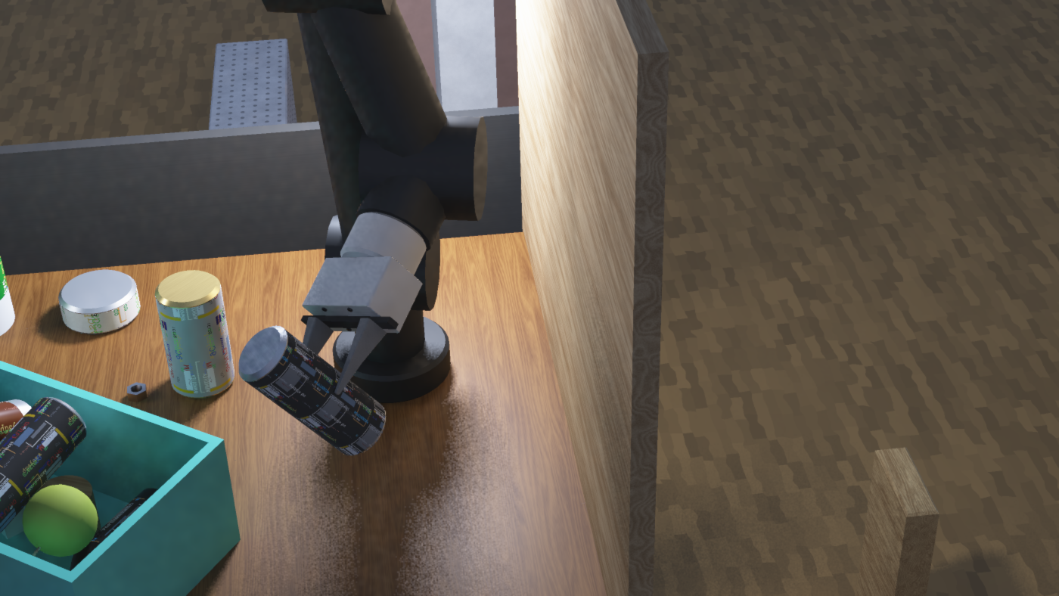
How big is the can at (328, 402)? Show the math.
Actual size ~ 14.0 cm
Endpoints: (248, 342), (377, 439)
Size in the image = sqrt((377 - 248)**2 + (439 - 342)**2) = 161 px
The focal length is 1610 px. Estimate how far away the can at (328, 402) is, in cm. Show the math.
Distance = focal length * actual size / size in the image = 1610 * 14.0 / 161 = 140.0 cm
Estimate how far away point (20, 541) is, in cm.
149.4
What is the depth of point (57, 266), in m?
1.990
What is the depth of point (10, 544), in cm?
149.0
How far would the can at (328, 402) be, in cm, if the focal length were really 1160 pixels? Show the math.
Distance = focal length * actual size / size in the image = 1160 * 14.0 / 161 = 100.9 cm
